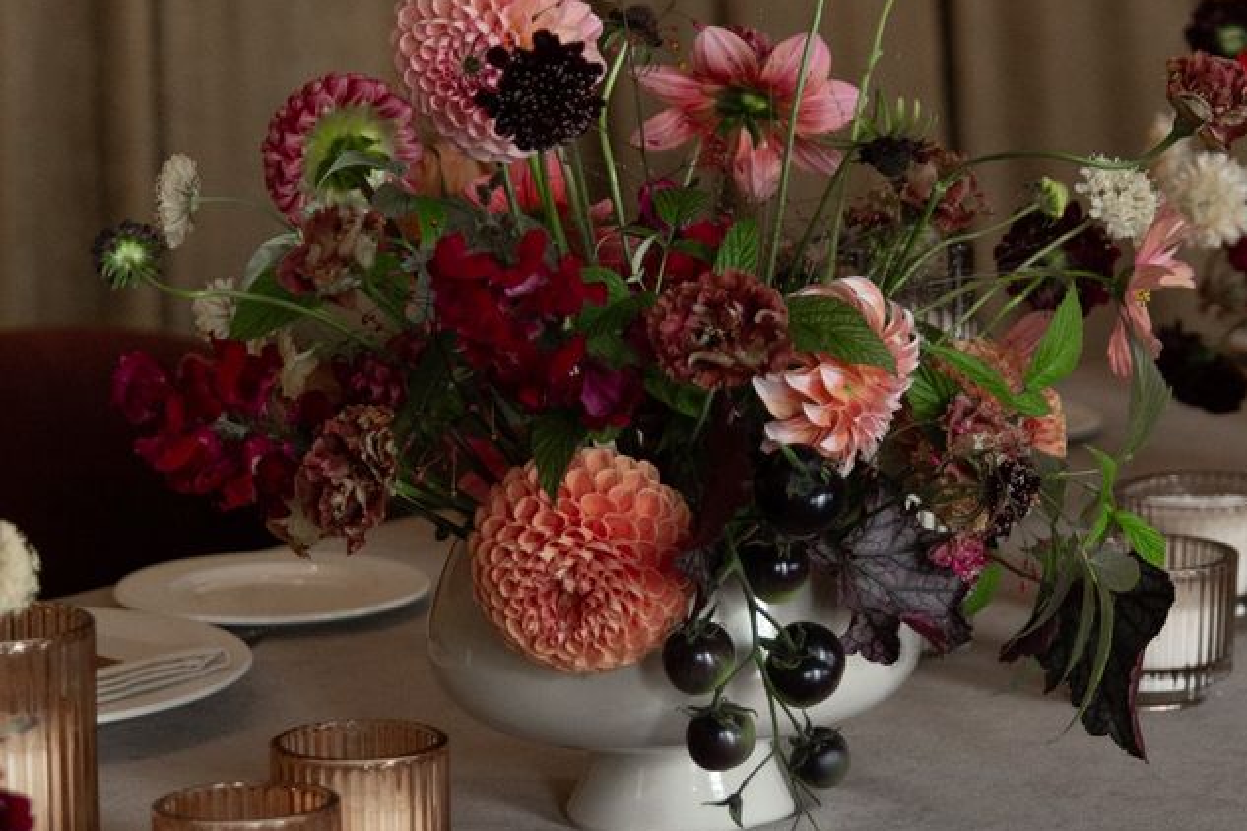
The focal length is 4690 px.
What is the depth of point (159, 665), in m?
2.396
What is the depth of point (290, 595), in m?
2.599
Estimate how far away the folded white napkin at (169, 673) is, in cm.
233.5
